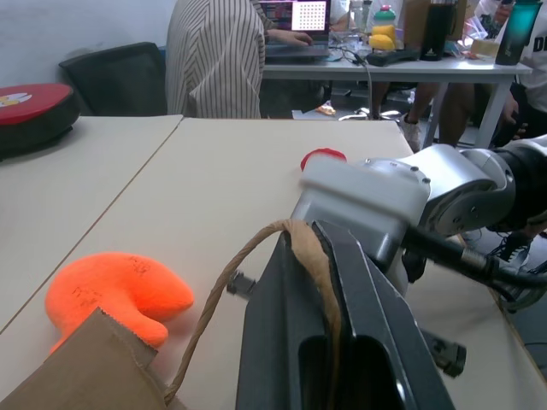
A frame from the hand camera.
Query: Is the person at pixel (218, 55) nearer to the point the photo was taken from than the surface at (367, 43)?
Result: Yes
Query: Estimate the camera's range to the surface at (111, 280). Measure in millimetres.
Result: 263 mm.
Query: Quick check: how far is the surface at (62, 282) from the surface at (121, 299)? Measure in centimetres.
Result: I get 5.2 cm.
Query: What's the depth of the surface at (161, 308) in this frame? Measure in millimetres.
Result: Somewhere near 261 mm.
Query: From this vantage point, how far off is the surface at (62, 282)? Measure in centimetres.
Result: I'd estimate 26.2 cm.
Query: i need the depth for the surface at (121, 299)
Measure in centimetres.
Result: Its depth is about 25.4 cm.
